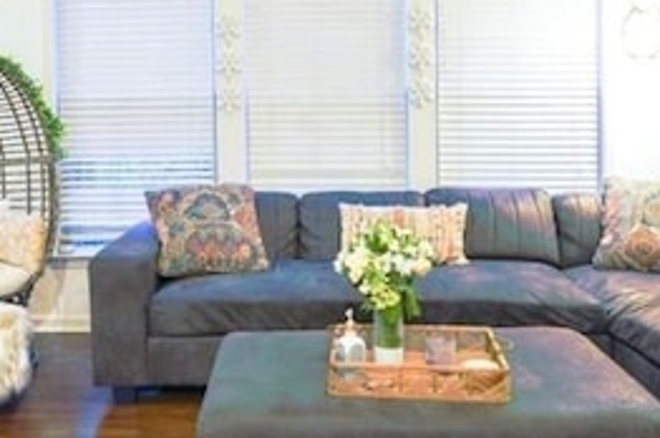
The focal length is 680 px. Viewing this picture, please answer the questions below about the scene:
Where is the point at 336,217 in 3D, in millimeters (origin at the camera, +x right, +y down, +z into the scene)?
(22, -28, 3611)

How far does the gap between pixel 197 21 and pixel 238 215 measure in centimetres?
125

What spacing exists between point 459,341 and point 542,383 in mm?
323

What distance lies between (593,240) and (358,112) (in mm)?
1407

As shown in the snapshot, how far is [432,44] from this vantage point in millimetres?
3832

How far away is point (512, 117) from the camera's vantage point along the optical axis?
3.95 metres

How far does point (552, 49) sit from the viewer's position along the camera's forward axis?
12.8 ft

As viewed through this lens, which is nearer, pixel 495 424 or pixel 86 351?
pixel 495 424

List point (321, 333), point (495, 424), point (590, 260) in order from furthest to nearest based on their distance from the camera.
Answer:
point (590, 260) → point (321, 333) → point (495, 424)

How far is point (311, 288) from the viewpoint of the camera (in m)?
3.08

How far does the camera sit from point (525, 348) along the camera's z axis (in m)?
2.51

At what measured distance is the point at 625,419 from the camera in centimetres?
204

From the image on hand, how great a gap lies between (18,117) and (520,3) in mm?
2915

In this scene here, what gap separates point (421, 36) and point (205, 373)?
2.16m

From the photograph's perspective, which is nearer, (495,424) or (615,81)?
(495,424)

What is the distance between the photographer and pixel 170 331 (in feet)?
9.77

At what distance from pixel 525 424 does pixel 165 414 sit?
1572mm

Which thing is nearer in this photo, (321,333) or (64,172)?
(321,333)

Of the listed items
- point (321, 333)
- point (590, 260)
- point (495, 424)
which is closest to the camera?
point (495, 424)

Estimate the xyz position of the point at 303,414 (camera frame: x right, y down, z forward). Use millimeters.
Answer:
(-83, 535, 2025)

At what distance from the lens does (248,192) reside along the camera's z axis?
3459 millimetres

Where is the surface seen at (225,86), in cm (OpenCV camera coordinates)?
(-61, -78, 384)

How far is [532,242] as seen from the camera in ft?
11.8
